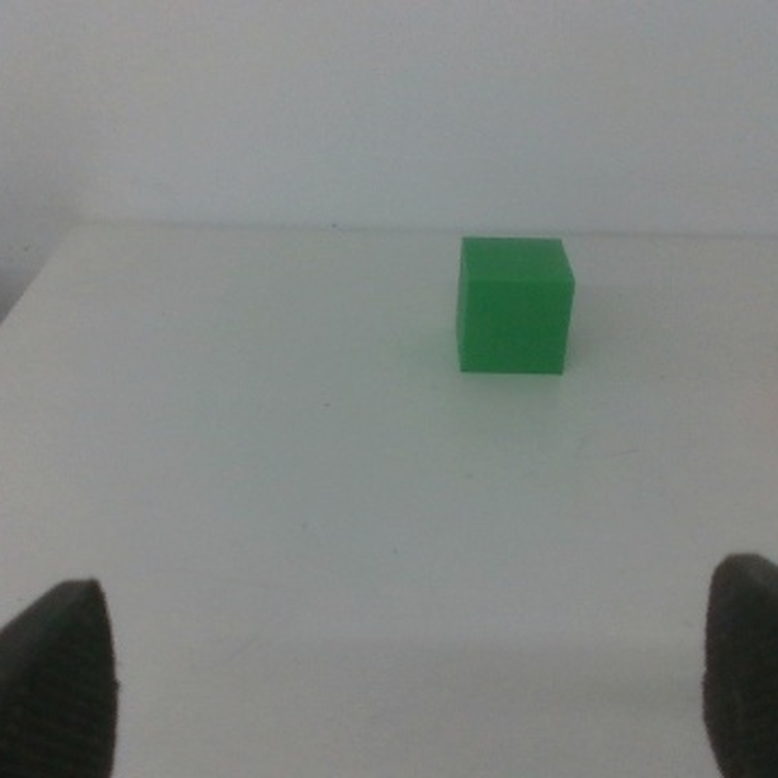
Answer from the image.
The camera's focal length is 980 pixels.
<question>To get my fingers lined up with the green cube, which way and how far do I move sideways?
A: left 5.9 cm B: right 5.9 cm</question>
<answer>B</answer>
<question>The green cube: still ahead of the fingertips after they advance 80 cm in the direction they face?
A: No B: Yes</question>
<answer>A</answer>
